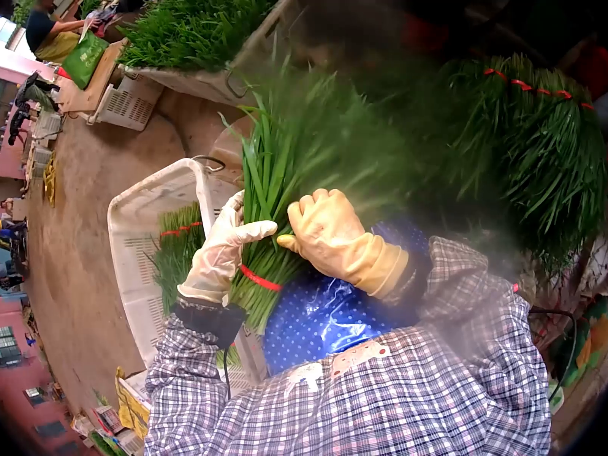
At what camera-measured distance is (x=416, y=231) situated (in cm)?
48.8

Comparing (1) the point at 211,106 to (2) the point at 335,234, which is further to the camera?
(1) the point at 211,106

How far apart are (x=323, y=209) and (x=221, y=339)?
0.791ft

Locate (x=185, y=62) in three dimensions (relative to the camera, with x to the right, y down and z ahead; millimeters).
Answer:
(-279, -389, 395)

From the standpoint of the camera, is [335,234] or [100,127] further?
[100,127]

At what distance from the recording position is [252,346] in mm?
512

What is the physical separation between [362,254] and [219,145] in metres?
0.696

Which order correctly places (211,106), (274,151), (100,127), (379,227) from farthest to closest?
1. (100,127)
2. (211,106)
3. (379,227)
4. (274,151)

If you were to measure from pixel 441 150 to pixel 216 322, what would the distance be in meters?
0.556

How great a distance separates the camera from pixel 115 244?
57.5 cm

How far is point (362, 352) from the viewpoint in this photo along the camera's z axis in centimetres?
21.7

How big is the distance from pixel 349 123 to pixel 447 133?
277 mm

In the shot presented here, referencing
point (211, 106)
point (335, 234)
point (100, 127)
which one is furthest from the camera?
point (100, 127)

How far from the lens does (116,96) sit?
0.667 m

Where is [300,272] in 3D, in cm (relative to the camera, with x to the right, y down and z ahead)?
(-0.6, 7.5, 38.9)

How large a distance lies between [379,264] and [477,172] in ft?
1.266

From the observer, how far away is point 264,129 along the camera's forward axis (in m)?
0.303

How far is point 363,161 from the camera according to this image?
0.340m

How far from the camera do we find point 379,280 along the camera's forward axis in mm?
249

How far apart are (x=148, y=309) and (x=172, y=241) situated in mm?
268

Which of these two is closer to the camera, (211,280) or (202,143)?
(211,280)

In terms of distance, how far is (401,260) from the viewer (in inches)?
9.89

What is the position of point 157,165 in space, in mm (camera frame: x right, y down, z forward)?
(-696, -292, 924)
